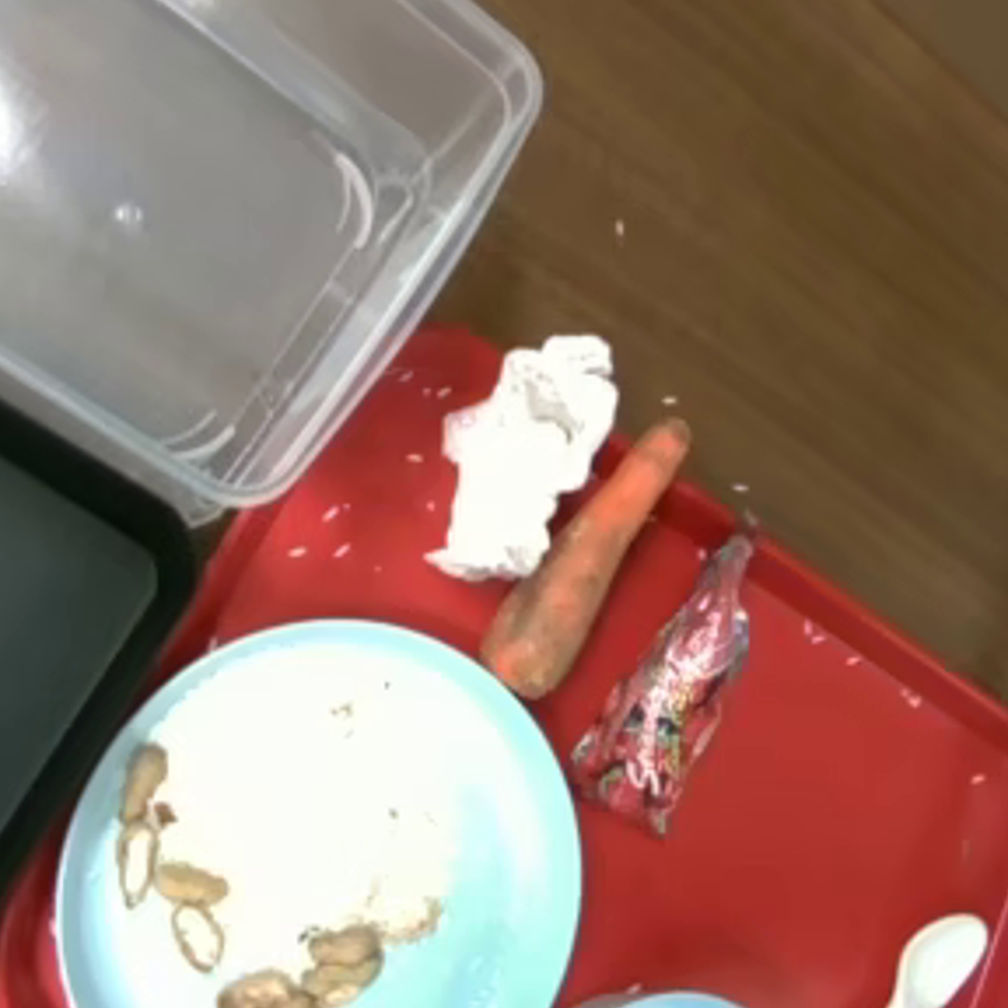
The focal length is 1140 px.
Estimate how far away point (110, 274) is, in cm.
41.5
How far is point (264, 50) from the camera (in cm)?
44.0
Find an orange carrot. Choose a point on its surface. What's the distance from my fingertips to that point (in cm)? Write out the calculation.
Where the fingertips would meet: at (489, 923), depth ≈ 9.5 cm
Orange carrot: at (547, 617), depth ≈ 42.3 cm
Ahead = object depth - fingertip depth = 42.3 - 9.5 = 32.8 cm
Right of the fingertips ≈ 1.8 cm
Down from the fingertips ≈ 0.2 cm
Total distance = sqrt(ahead^2 + right^2 + down^2) = sqrt(32.8^2 + 1.8^2 + 0.2^2) = 32.8 cm
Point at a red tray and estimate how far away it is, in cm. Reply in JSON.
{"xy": [873, 817], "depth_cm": 50.4}
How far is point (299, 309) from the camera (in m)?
0.44
